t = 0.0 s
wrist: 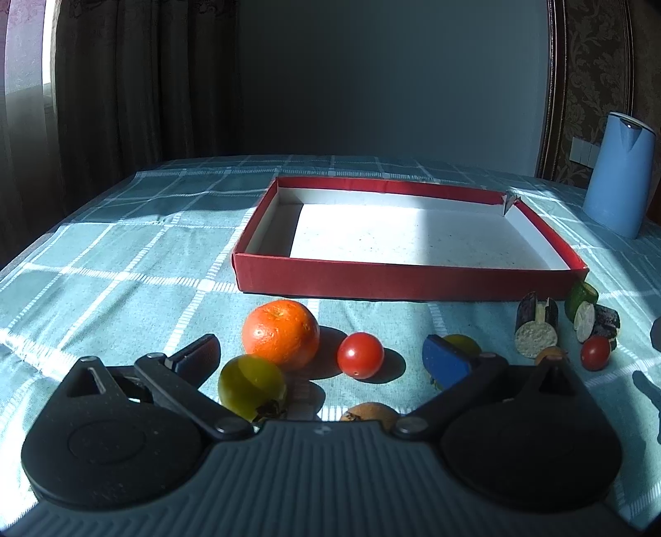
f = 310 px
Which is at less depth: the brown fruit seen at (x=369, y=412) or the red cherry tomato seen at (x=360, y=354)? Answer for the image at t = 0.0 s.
brown fruit

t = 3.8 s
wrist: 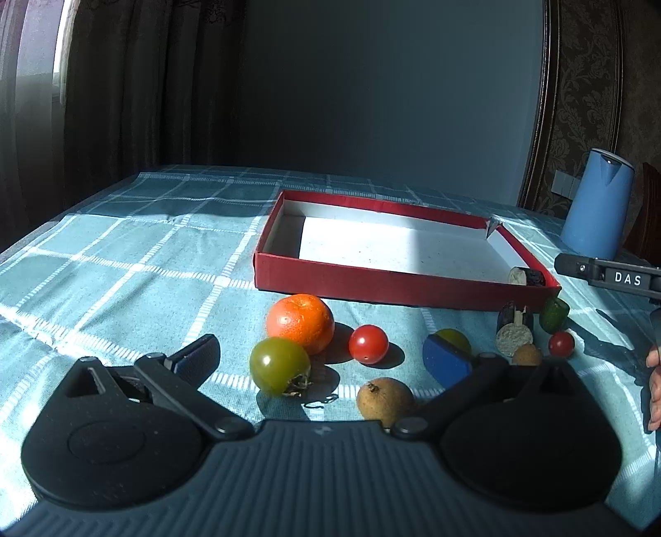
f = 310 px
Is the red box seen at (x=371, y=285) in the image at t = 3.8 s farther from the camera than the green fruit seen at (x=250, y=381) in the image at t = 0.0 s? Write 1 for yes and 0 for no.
1

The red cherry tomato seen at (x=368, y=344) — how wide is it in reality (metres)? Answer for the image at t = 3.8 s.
0.026

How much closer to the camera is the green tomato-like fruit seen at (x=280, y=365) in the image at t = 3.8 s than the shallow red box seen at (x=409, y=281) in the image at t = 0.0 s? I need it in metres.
0.059

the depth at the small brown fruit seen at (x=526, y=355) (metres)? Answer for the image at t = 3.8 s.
0.184

